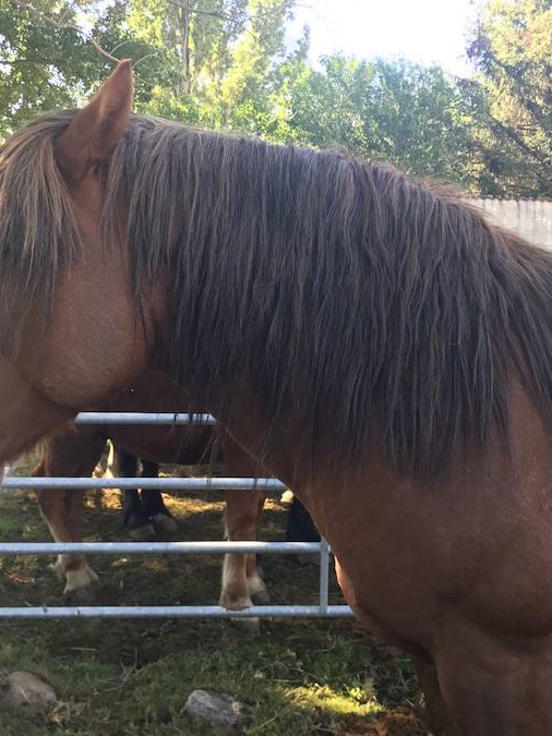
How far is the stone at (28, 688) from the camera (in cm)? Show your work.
Opposite edges: (7, 687), (57, 696)
True size ≈ 22.1 cm
Size in pixels = √((57 - 7)² + (696 - 687)²) = 51 px
Focal length ≈ 620 px
Distance from the camera = focal length × true size / size in pixels = 620 × 22.1 / 51 = 268.7 cm
